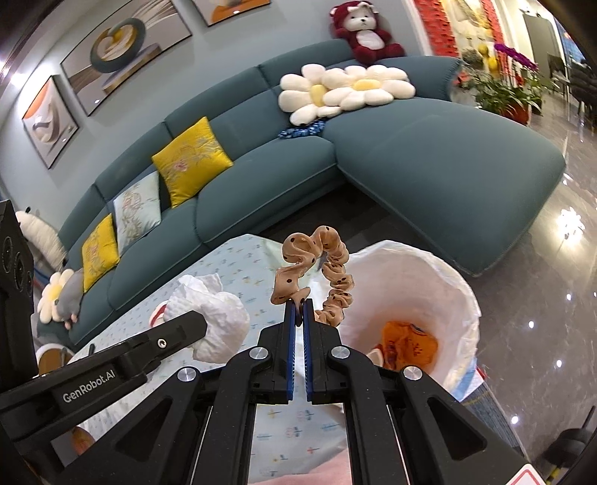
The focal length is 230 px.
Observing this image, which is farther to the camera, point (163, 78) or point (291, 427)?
point (163, 78)

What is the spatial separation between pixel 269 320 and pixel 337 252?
276mm

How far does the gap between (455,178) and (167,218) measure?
4.158 ft

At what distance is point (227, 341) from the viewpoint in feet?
0.514

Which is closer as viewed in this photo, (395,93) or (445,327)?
(445,327)

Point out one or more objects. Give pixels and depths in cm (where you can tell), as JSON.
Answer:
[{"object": "trash bin", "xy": [440, 287], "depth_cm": 31.0}, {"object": "teal sofa", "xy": [428, 157], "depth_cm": 55.2}, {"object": "tan dotted scrunchie", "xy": [317, 276]}, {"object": "red plush bear", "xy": [363, 31]}]

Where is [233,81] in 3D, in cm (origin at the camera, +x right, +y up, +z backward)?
(-43.3, 109.4, -116.1)

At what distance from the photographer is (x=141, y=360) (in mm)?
75

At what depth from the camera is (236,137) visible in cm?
123.3

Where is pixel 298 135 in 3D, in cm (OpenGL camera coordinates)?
(-0.7, 57.4, -105.0)

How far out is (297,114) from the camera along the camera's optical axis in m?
1.195

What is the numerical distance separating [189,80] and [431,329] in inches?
70.94

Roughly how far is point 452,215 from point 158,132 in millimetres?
1628

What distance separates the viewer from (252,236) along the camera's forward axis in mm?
578

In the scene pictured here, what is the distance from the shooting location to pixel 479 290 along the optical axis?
2.054ft

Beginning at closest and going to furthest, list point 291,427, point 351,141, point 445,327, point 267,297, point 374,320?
point 291,427 < point 445,327 < point 267,297 < point 374,320 < point 351,141

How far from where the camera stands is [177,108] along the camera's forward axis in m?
1.155

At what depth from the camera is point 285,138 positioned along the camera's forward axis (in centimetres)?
111.3
